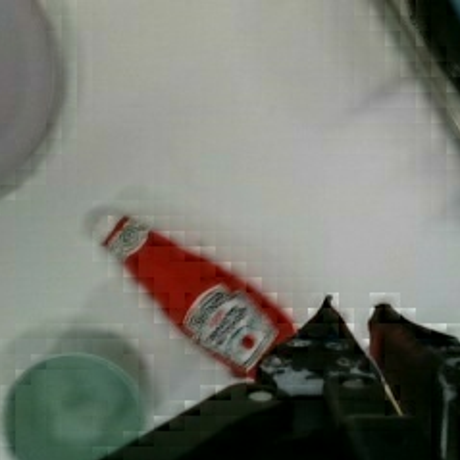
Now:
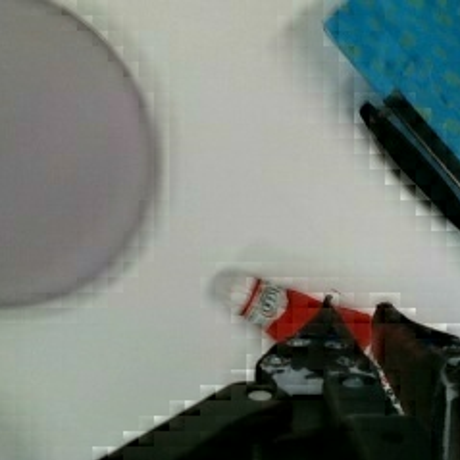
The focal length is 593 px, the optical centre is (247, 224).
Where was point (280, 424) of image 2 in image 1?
on the gripper
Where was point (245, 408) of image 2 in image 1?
on the gripper
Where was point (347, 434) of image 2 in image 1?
on the gripper
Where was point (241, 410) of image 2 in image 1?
on the gripper
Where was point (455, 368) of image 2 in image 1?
on the gripper
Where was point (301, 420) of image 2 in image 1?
on the gripper
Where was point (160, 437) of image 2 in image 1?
on the gripper
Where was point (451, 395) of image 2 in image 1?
on the gripper
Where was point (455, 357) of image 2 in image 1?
on the gripper
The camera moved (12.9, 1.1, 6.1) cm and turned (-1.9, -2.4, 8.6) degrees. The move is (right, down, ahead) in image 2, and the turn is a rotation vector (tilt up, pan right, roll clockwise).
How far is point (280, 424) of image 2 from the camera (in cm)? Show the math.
In image 1: it moves with the camera, so can't triangulate
Estimated depth ≈ 10.6 cm
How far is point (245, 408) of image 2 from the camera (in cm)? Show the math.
In image 1: it moves with the camera, so can't triangulate
Estimated depth ≈ 10.3 cm
